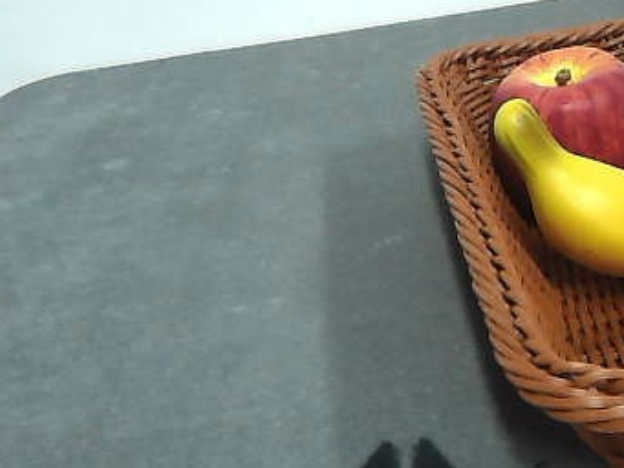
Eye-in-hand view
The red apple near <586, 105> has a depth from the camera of 13.0 inches.
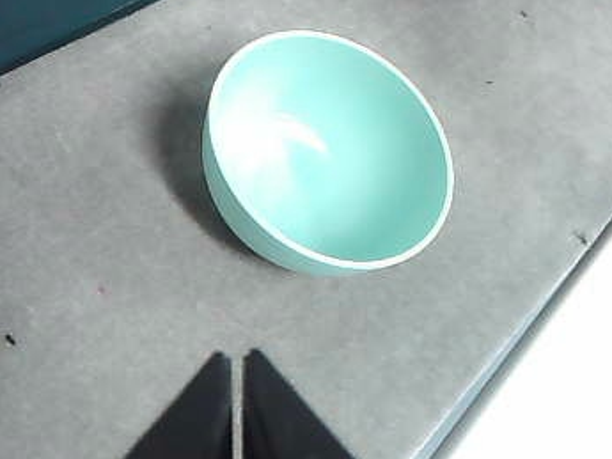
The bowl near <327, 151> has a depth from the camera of 16.8 inches.
